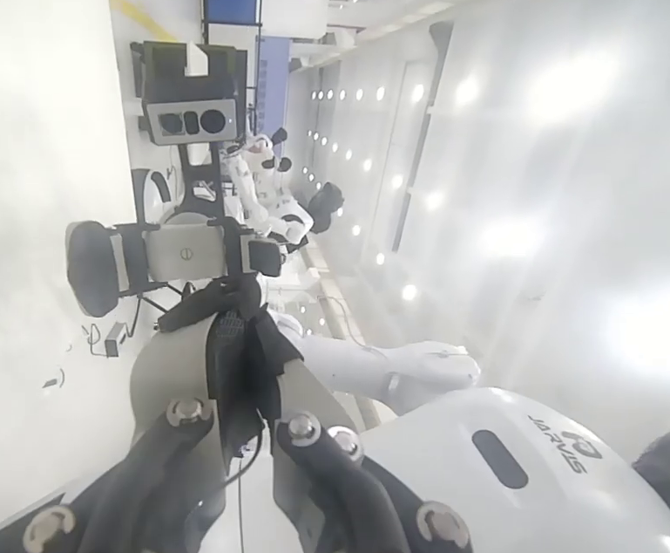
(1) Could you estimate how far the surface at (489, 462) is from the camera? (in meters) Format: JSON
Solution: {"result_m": 0.409}
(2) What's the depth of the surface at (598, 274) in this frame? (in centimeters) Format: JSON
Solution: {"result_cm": 442.2}
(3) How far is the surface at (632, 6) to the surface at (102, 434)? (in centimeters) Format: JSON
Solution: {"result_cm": 561.2}
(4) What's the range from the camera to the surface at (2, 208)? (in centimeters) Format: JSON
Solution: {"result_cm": 30.9}
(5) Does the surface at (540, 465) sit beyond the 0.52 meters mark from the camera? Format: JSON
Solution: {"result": false}
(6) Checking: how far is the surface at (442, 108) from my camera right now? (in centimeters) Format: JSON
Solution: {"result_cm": 603.3}
